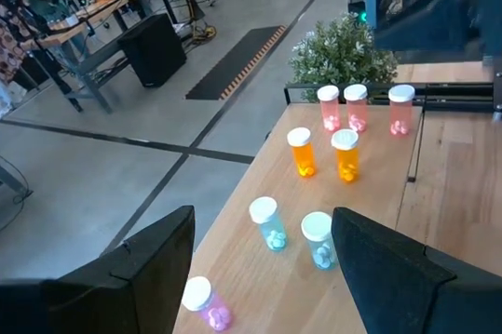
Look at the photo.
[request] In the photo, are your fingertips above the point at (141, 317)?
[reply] yes
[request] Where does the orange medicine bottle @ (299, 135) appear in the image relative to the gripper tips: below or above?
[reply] above
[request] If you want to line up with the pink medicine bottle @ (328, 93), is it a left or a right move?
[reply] right
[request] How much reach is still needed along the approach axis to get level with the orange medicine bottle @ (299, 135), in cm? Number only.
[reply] 24.2
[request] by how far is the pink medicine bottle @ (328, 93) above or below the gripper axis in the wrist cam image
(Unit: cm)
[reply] up 1.4
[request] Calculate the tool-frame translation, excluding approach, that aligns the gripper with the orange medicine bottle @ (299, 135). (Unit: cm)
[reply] right 5.4, then down 2.6
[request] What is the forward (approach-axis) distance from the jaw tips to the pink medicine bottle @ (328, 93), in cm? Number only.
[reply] 30.9
